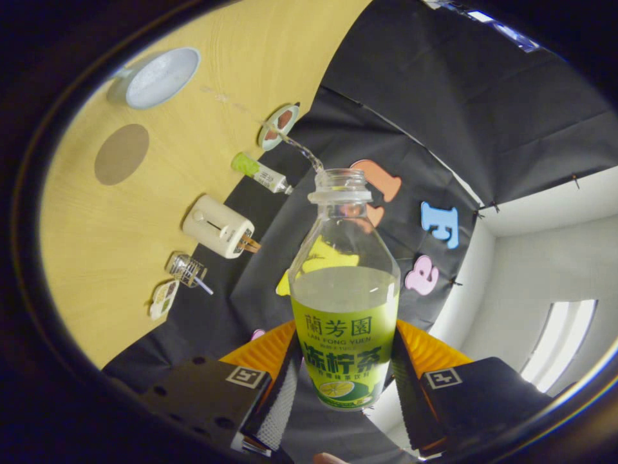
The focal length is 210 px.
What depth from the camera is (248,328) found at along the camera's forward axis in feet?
2.517

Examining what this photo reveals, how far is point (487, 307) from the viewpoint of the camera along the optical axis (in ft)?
4.266

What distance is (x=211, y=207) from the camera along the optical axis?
1.659 feet

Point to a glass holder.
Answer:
(188, 270)

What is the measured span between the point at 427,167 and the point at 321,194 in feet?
4.043

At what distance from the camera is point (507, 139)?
617 millimetres

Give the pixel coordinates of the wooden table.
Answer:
[99,245]

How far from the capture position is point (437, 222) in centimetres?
105.7

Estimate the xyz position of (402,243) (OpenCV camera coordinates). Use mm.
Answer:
(472, 66, 985)

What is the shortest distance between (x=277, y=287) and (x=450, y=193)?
4.041 ft

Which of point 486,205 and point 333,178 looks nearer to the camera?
point 333,178

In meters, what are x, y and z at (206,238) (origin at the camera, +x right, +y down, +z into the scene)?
(-0.279, 0.017, 0.508)

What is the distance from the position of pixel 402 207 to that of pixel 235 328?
1.042 meters

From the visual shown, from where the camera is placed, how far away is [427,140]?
95.3 cm

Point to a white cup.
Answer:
(157, 77)

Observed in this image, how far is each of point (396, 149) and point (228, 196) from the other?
89.4 centimetres

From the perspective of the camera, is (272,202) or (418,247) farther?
(418,247)

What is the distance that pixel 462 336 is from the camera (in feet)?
4.052

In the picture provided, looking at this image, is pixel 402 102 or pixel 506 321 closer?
pixel 402 102

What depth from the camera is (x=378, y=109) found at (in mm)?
895

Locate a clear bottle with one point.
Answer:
(344, 283)

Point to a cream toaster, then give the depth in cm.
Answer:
[218, 225], 51.1 cm

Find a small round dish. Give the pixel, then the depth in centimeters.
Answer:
[280, 122], 59.6 centimeters
